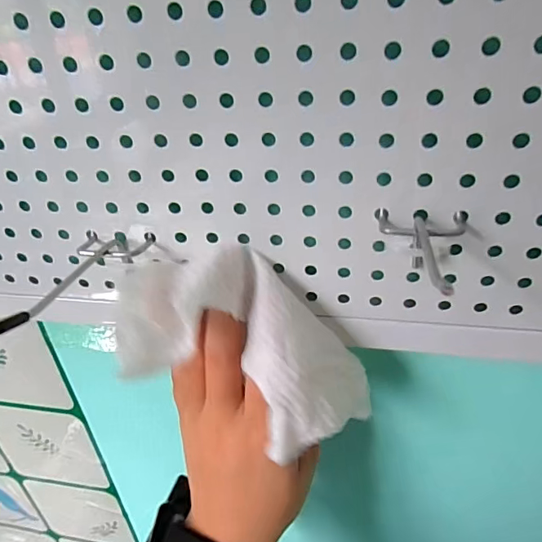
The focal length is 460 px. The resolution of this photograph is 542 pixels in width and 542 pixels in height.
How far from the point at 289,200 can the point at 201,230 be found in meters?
0.05

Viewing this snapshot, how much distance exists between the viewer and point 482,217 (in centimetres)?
18.7

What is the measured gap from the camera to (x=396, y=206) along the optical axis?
19.3 cm

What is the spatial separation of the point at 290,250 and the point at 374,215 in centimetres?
4.3

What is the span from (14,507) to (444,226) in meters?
0.54

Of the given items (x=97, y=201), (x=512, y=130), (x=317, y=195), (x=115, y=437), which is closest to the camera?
(x=512, y=130)

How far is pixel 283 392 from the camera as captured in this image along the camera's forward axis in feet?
0.66

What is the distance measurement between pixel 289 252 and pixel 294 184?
35mm

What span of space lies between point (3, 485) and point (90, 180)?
0.41 metres

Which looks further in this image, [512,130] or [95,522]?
[95,522]

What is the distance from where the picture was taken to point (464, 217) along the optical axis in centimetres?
18.9

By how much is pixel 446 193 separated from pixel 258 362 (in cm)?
10.8

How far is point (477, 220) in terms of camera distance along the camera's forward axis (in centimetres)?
18.9

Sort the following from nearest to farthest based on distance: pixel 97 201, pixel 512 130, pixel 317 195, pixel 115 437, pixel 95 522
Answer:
pixel 512 130
pixel 317 195
pixel 97 201
pixel 115 437
pixel 95 522

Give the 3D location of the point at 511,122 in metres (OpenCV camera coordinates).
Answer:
(0.086, -0.053, 0.164)

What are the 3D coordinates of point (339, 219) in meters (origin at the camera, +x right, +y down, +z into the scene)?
(0.031, -0.023, 0.203)

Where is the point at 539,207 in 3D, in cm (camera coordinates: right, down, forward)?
(10.5, -2.5, 18.0)

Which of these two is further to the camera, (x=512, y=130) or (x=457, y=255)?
(x=457, y=255)

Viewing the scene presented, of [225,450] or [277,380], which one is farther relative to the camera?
[225,450]

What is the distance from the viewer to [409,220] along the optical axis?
19.5 cm

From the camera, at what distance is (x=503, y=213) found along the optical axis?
0.18 meters

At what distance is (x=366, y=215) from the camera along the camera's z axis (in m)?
0.20

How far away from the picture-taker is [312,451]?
0.820ft
